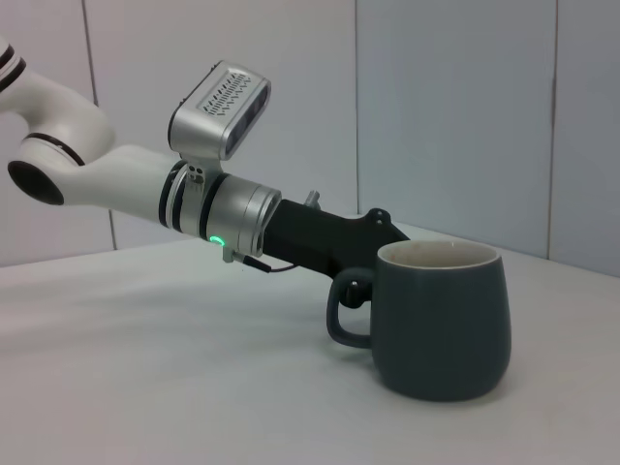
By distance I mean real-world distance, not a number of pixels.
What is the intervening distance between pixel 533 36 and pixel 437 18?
156 mm

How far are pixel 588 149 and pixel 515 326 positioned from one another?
0.23 meters

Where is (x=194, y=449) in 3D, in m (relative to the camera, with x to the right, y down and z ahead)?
(-0.068, 0.120, 0.327)

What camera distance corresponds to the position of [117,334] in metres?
0.51

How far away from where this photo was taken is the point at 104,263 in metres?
0.75

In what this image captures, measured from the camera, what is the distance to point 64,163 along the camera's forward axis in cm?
47.5

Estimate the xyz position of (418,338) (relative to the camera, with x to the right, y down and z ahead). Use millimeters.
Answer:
(65, 66, 371)

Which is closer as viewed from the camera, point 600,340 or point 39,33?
point 600,340

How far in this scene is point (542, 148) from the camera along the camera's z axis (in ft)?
2.14

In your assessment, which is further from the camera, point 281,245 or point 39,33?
point 39,33

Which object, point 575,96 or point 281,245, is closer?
point 281,245

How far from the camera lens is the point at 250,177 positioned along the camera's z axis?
0.88 metres

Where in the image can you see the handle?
[347, 312]

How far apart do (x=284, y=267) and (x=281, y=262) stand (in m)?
0.03

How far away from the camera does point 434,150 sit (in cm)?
80.2

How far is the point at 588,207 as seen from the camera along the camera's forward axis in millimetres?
614

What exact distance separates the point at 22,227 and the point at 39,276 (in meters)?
0.10

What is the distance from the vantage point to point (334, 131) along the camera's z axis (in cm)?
93.0
